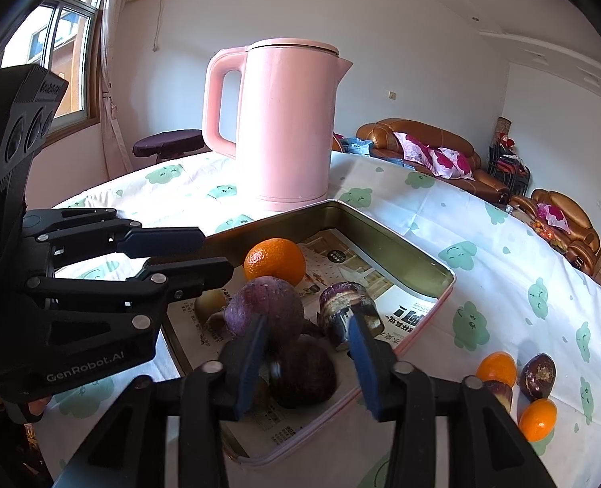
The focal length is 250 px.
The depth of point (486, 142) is 298 cm.
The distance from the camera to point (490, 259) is 26 cm.
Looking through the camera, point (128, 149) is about 181 cm away.
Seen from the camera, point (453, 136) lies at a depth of 258 cm.
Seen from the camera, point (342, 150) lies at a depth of 119 cm.
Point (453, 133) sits 277 cm from the camera.
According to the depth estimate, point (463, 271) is 25 cm from the camera.
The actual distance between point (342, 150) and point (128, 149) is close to 201 cm.
